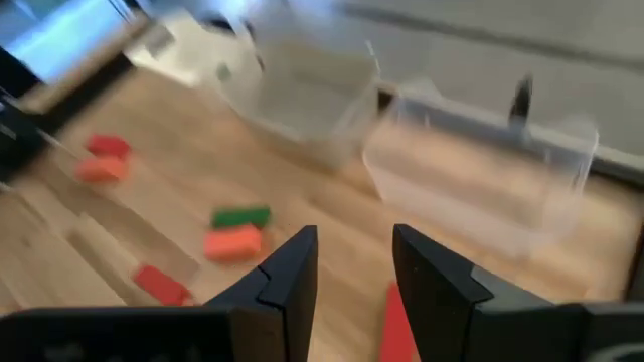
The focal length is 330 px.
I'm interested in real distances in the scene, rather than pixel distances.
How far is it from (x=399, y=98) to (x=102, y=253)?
18.53 inches

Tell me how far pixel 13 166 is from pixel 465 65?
1.699m

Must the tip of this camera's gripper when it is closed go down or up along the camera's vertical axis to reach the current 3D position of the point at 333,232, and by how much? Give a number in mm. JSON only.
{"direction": "down", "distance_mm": 42}

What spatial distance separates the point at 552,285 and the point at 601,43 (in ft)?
5.670

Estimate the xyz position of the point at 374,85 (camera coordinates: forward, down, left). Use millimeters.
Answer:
(410, -122, -61)

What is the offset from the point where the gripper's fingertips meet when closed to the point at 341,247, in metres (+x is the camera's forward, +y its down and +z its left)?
(0.275, 0.058, -0.007)

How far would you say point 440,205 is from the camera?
15.21 inches

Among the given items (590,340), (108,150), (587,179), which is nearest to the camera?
(590,340)

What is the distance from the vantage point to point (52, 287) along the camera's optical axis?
438mm

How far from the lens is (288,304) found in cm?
6.2

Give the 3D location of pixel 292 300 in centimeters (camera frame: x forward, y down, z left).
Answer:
(6.5, 2.4, 0.7)

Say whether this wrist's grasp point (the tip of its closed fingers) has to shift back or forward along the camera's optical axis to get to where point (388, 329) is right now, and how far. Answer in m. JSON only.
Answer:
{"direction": "forward", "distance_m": 0.213}

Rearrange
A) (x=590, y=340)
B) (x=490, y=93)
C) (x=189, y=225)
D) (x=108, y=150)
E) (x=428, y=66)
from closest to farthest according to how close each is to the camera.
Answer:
(x=590, y=340) → (x=189, y=225) → (x=108, y=150) → (x=490, y=93) → (x=428, y=66)

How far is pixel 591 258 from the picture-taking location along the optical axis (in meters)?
0.323

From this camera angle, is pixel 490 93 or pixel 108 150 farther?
pixel 490 93

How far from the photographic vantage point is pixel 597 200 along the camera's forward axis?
0.350m

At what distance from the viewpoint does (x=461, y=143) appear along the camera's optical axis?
0.421 metres

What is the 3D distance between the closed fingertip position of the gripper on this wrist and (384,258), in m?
0.272

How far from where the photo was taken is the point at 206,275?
0.400 metres

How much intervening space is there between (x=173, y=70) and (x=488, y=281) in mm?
570

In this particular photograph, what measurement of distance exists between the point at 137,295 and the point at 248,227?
0.554ft

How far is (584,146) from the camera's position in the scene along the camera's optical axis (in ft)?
1.209

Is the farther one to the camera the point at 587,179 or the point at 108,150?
the point at 108,150

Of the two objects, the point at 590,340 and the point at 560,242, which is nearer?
the point at 590,340

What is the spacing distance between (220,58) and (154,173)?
21.4 centimetres

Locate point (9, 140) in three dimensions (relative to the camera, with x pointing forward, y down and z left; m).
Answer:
(0.568, -0.074, 0.558)

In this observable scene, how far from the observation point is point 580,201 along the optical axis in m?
0.351
